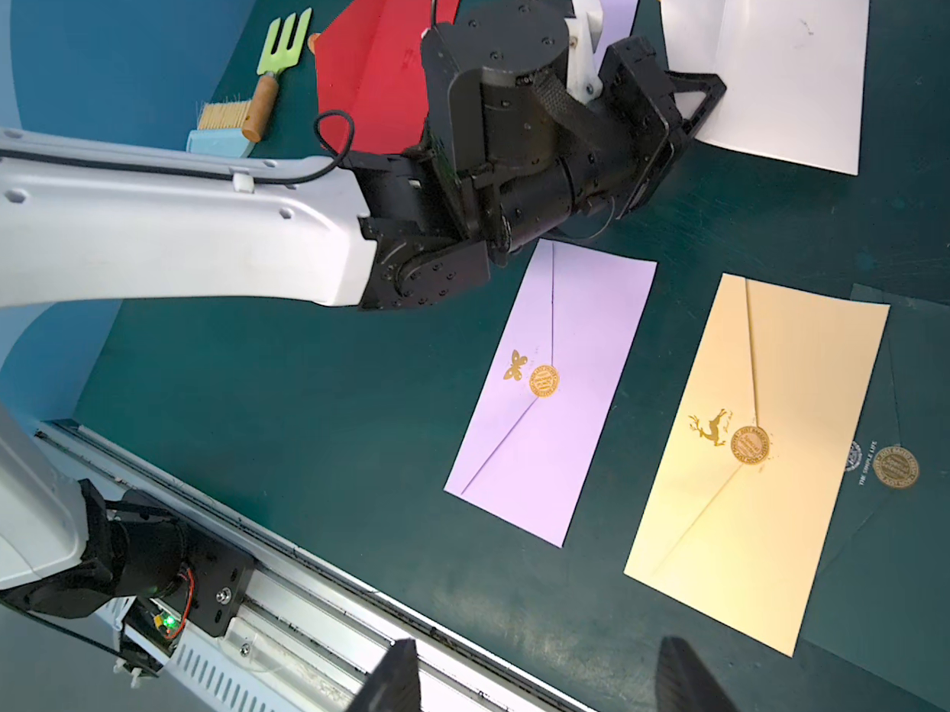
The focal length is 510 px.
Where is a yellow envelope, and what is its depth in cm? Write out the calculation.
Pixel: (793, 381)
Opposite edges: (708, 615), (799, 291)
Apparent size = √((799 - 708)² + (615 - 291)²) = 337 px
True size ≈ 22.0 cm
Depth = focal length · true size / apparent size = 510 · 22.0 / 337 = 33.3 cm
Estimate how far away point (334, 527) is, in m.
0.459
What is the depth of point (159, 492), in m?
0.542
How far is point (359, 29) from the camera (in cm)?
59.3
